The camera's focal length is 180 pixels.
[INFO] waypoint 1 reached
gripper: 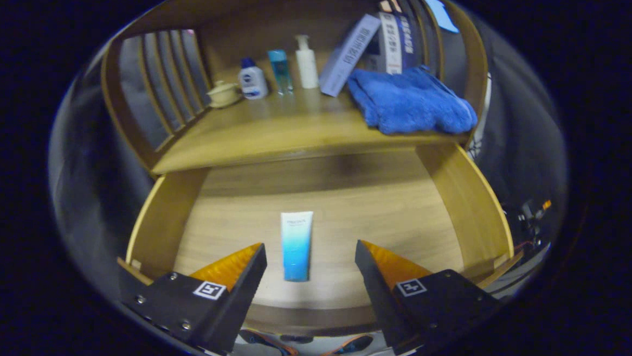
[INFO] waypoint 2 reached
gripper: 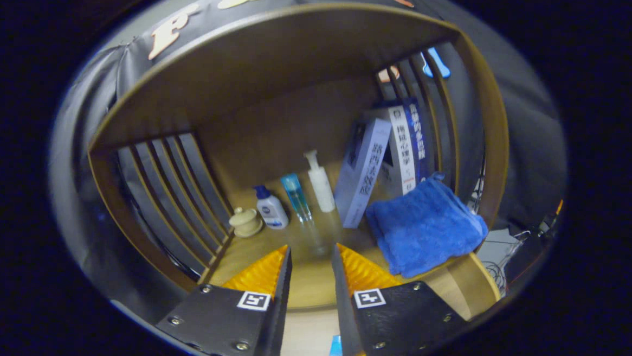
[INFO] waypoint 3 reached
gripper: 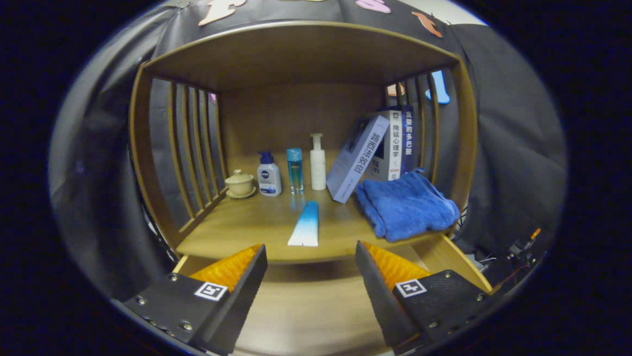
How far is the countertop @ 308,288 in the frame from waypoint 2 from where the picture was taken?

The depth of the countertop @ 308,288 in the frame from waypoint 2 is 23.7 centimetres.

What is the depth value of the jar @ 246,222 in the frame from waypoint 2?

The camera is separated from the jar @ 246,222 in the frame from waypoint 2 by 40.9 centimetres.

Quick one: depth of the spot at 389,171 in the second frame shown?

Looking through the camera, the spot at 389,171 in the second frame shown is about 38.0 centimetres away.

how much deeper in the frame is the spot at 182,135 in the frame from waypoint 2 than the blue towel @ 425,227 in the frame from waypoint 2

The depth gap between the blue towel @ 425,227 in the frame from waypoint 2 and the farther spot at 182,135 in the frame from waypoint 2 is 13.6 centimetres.

